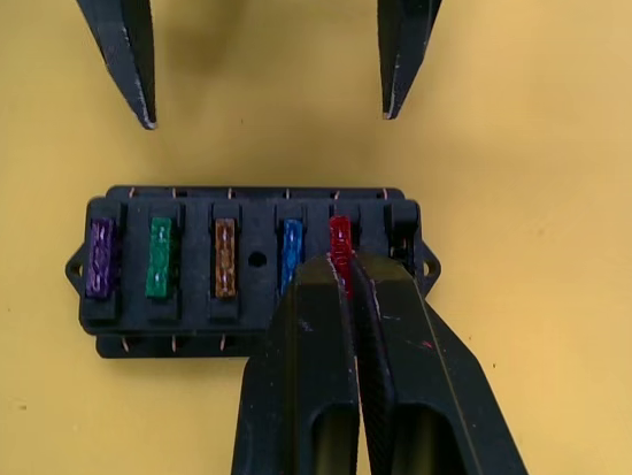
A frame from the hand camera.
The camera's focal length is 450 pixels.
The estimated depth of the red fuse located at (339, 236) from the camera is 109 mm.
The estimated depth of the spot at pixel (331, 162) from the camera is 150 mm.
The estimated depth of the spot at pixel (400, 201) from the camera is 123 mm.
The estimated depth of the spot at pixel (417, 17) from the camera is 118 mm.
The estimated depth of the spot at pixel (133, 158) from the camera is 141 mm.
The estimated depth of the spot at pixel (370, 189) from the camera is 142 mm.
